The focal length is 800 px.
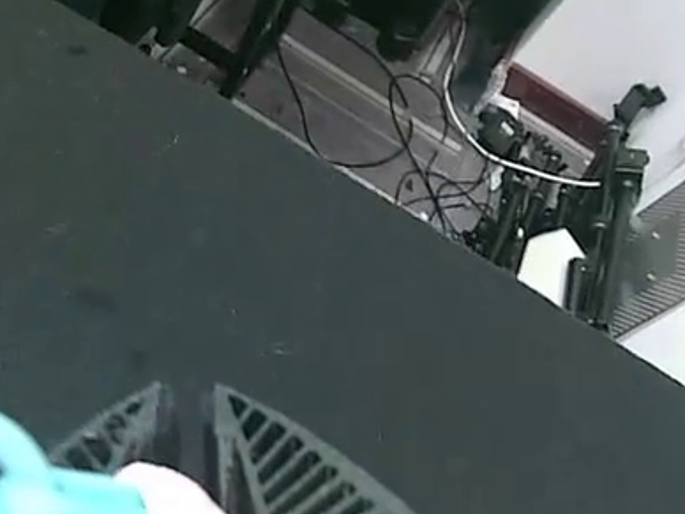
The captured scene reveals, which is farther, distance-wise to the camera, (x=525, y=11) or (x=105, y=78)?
(x=525, y=11)

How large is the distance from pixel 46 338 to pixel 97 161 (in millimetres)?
85

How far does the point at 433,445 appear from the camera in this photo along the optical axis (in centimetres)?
32.2

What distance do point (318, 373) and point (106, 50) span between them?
175 mm

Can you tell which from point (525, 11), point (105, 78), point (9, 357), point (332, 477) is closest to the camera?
point (332, 477)

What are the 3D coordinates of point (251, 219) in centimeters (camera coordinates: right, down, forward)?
(-3.9, -1.6, 34.2)

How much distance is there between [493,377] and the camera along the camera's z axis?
353 millimetres

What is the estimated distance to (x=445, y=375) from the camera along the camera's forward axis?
0.342 meters

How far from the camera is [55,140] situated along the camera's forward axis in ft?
1.053

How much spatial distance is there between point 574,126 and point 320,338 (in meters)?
1.582

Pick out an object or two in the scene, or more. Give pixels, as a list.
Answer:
- stand (609, 216)

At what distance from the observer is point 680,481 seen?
367 millimetres

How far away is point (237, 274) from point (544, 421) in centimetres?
14.6

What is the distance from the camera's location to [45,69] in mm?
338

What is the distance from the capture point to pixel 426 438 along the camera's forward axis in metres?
0.322

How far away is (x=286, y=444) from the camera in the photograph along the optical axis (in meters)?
0.114

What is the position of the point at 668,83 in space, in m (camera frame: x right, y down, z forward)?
(0.630, -0.335, 1.668)

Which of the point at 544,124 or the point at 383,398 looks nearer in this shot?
the point at 383,398
